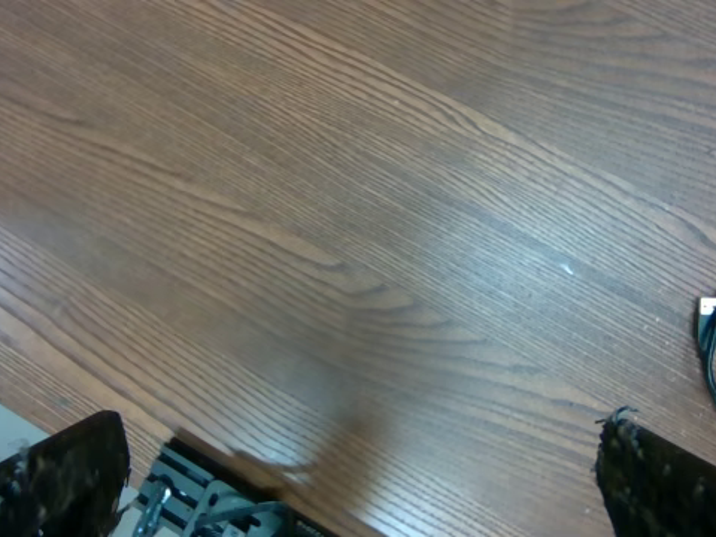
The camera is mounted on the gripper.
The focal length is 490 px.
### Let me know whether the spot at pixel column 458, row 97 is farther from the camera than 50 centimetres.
No

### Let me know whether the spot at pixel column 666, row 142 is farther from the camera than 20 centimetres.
Yes

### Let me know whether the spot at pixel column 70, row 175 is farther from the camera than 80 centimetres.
No

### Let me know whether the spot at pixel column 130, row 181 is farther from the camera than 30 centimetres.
Yes

